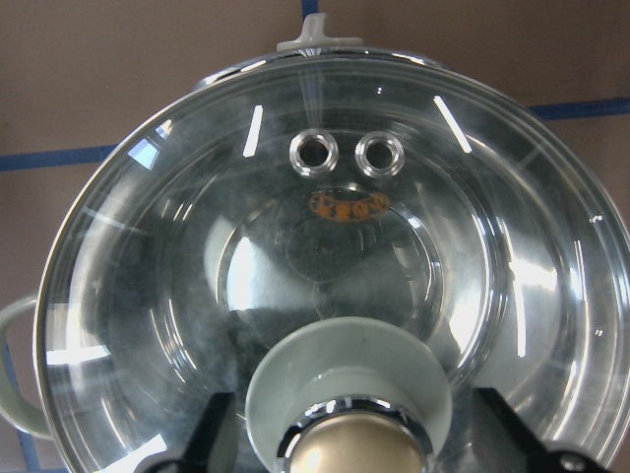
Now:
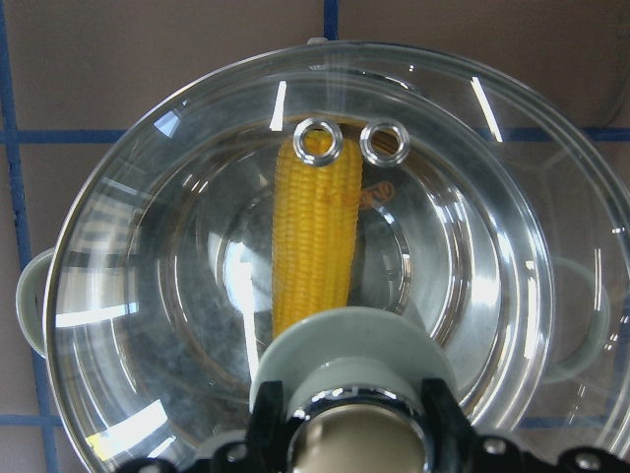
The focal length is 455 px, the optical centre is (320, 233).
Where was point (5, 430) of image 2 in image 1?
out of view
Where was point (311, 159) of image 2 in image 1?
[307, 171]
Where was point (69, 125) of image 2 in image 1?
[20, 148]
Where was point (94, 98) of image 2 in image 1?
[45, 113]
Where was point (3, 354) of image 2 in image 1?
out of view
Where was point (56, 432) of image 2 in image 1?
out of view
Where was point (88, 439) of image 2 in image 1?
out of view
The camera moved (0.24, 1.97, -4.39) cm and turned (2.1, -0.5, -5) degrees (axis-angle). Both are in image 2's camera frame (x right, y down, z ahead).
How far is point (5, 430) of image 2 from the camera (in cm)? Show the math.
Match in image 1: out of view, so can't triangulate
Depth ≈ 39.0 cm
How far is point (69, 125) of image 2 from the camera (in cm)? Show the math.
Match in image 1: (20, 148)
Lens distortion: small
Without the rotation = (20, 148) rotated by (-2.1, 0.5, 5) degrees = (35, 140)
Disparity in x = 35 − 69 = -34 px
Pixels from centre = 35 − 320 = -285 px
Depth = (focal length × move right − pixels from centre × move ahead) / disparity = (455 × 0.24 − (-285) × (-4.39)) / (-34) = (109.2 − 1251.15) / (-34) = -1141.95 / (-34) = 33.6 cm
